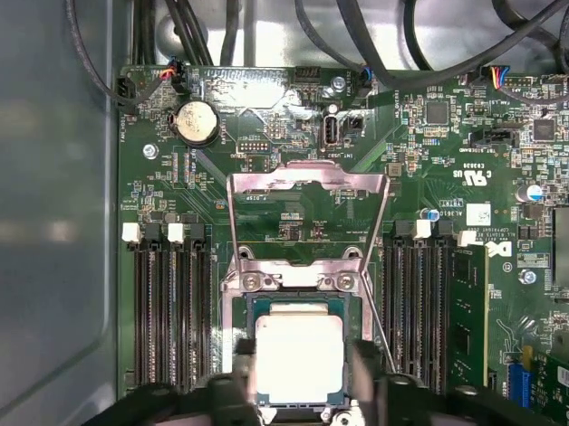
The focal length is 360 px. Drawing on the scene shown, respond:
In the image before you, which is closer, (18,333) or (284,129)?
(18,333)

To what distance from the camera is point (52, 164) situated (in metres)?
0.130

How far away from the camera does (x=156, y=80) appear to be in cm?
16.4

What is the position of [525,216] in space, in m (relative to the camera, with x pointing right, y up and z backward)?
(0.127, -0.002, -0.187)

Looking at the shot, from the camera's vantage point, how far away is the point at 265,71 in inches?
7.26

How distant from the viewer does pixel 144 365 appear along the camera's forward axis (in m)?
0.178

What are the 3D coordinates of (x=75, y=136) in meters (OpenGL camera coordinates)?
(-0.085, 0.031, -0.145)

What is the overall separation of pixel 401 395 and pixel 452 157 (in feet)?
0.426

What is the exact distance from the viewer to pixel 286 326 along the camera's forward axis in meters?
0.174

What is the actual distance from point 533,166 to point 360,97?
9.9 cm

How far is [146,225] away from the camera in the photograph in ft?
0.539

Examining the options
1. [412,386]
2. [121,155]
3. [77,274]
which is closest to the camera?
[412,386]

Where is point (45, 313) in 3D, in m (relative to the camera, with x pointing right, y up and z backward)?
(-0.085, -0.036, -0.126)

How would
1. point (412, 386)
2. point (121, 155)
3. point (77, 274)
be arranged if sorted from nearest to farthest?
point (412, 386) < point (77, 274) < point (121, 155)

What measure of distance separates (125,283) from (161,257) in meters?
0.023

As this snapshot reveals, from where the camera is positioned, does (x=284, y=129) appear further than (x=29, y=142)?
Yes

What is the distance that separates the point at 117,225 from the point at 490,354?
20.5 centimetres

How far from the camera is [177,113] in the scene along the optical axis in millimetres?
177

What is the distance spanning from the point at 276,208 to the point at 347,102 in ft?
0.217

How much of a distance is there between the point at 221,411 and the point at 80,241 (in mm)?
96

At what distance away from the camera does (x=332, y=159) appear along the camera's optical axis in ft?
0.608

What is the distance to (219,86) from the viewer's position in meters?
0.183
